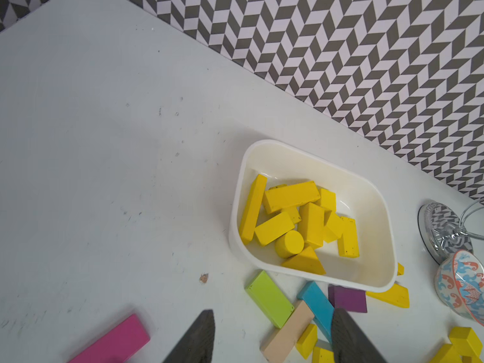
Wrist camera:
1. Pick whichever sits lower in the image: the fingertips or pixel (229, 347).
pixel (229, 347)
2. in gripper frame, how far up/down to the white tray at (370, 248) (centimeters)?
15.3cm down
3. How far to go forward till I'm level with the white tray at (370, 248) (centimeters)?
21.5cm
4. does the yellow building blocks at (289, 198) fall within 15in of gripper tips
yes
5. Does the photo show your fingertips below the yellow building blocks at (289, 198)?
yes
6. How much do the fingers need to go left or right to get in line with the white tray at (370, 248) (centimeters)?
17.9cm to the right
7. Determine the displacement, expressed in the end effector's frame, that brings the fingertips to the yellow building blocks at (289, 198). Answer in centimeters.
4.3cm to the right; 6.9cm down; 22.1cm forward
